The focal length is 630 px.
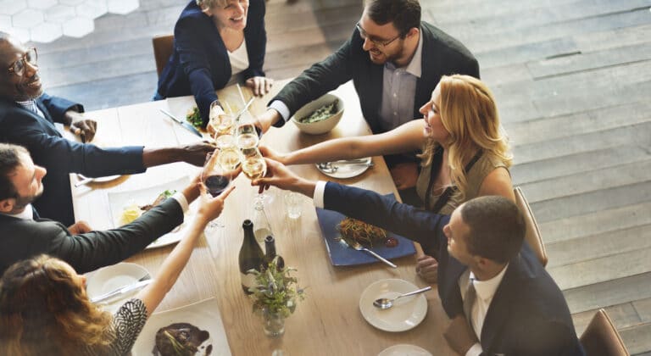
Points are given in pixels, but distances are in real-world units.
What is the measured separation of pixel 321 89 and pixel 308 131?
215 millimetres

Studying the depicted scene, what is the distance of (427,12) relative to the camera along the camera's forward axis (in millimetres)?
4809

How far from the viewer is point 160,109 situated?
2805 millimetres

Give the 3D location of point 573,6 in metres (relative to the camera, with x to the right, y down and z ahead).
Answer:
(1.91, -1.32, 4.84)

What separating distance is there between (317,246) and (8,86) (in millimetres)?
1360

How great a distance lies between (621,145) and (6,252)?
11.2 ft

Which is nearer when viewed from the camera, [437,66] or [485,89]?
[485,89]

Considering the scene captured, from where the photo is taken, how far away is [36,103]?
2672mm

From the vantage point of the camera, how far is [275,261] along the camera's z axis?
200 centimetres

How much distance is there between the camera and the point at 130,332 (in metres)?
1.83

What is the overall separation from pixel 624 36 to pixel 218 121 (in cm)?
345

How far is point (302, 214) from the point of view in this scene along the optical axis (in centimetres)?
236

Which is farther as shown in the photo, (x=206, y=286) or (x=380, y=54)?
(x=380, y=54)

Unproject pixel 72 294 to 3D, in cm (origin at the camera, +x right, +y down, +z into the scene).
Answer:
(-67, 31, 167)

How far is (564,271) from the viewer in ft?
10.7

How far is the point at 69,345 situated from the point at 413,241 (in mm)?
1143

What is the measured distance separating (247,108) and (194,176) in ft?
1.63

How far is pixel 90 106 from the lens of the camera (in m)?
4.15

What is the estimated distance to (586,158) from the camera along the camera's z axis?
149 inches

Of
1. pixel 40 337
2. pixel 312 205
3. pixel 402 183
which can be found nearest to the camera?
pixel 40 337

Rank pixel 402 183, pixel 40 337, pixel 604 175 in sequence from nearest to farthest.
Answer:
pixel 40 337
pixel 402 183
pixel 604 175

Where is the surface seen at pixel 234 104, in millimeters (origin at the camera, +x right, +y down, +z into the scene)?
(-410, -330, 2838)
